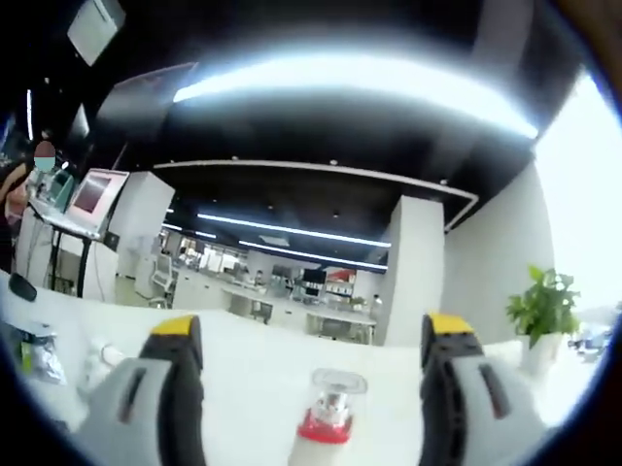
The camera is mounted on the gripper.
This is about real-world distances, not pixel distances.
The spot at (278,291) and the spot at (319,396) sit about 4.80 metres from each other.
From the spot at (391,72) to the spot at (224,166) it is 2.87 metres.
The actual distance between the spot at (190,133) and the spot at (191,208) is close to 2.86 metres.
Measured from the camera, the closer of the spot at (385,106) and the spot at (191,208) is the spot at (385,106).
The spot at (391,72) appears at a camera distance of 1.17 metres.
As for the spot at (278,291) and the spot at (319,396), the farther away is the spot at (278,291).
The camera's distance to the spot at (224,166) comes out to 3.13 metres.
